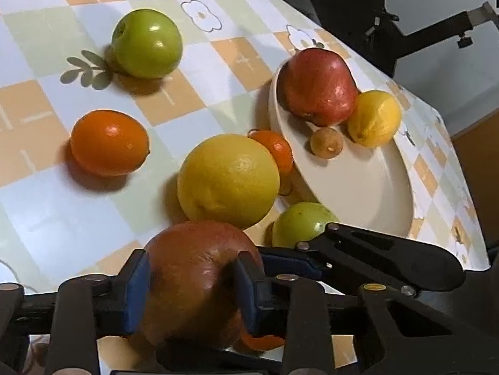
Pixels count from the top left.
Which is safer from a crop that removes the top part of the photo, the orange located at (109, 142) or the green apple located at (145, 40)?
the orange

Would the beige plate located at (366, 188) be right of centre in a horizontally flipped copy of this image?
no

Sweeping your gaze down the frame from its upper edge, which would you notice first, the orange located at (109, 142) or the green apple?
the green apple

